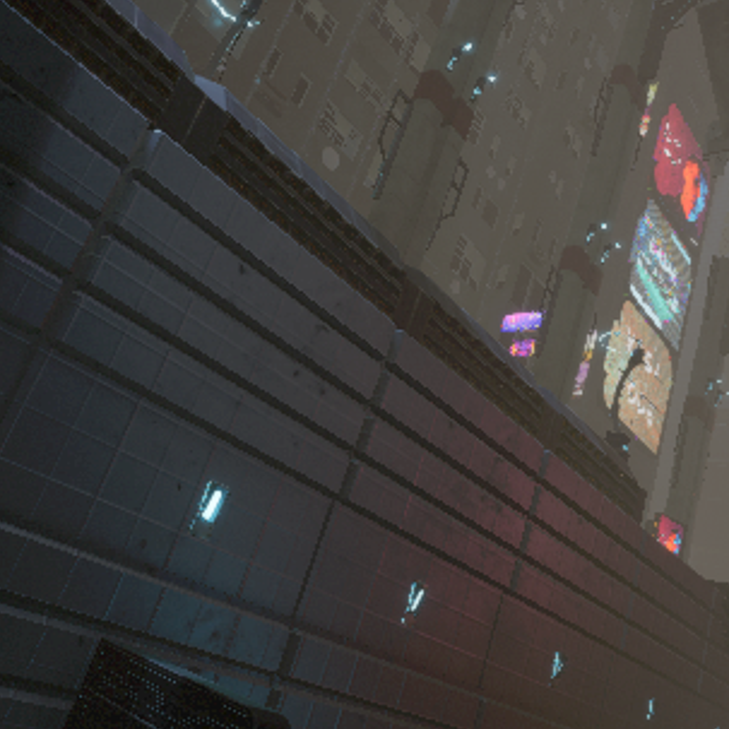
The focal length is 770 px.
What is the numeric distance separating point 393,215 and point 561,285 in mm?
9435

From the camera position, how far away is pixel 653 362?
46099 millimetres

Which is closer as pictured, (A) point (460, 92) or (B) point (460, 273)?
(A) point (460, 92)

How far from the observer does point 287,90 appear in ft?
91.7

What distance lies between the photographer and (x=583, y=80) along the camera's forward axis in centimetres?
4030

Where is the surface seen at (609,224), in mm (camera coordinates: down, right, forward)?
(-5495, 9723, 30553)

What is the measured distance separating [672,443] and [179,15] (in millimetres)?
61474

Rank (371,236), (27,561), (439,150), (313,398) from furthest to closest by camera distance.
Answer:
(439,150) → (371,236) → (313,398) → (27,561)

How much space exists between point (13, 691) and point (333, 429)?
640cm

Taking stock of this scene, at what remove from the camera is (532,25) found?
130 feet

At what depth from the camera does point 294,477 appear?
1334 centimetres

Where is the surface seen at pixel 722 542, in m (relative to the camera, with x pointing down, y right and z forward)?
(14.93, 30.00, 63.75)

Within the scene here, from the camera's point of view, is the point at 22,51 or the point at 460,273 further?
the point at 460,273

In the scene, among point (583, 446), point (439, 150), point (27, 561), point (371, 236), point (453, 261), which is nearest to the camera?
point (27, 561)

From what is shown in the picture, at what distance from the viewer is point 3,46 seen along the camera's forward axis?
32.8ft

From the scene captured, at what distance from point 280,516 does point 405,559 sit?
3.44 m

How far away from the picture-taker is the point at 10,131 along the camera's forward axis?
1001 cm

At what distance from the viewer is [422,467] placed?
15533 millimetres

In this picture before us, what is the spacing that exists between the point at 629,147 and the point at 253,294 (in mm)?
24281

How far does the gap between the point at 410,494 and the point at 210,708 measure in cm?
731

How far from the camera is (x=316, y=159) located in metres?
28.9

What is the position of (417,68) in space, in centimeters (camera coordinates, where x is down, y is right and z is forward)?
(-1259, 227, 3318)

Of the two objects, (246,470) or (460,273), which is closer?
(246,470)
